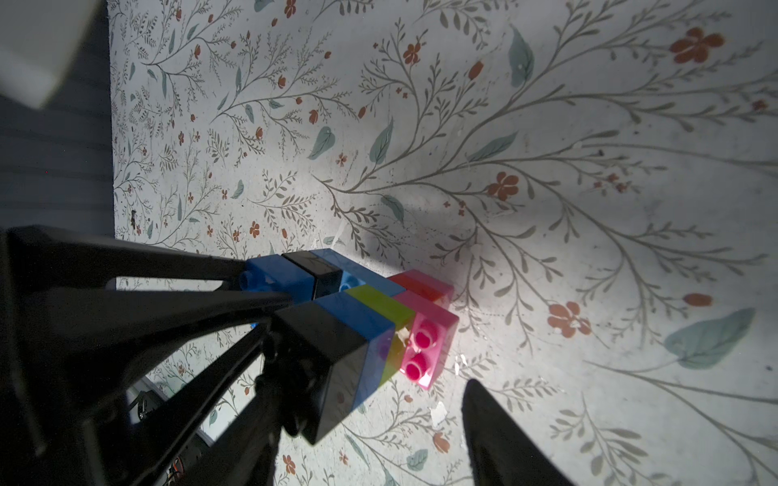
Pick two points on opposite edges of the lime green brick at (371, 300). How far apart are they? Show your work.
Real size ≈ 3.2 cm
Edge pixels: (350, 288), (411, 324)
Size in the image = sqrt((411 - 350)^2 + (324 - 288)^2) = 71 px
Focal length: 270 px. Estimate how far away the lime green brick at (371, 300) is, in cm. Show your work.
Distance = focal length * real size / size in the image = 270 * 3.2 / 71 = 12.2 cm
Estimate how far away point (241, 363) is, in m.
0.110
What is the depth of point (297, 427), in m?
0.087
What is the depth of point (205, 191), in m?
0.340
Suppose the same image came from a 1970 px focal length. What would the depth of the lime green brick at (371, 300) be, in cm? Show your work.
Distance = focal length * real size / size in the image = 1970 * 3.2 / 71 = 88.8 cm
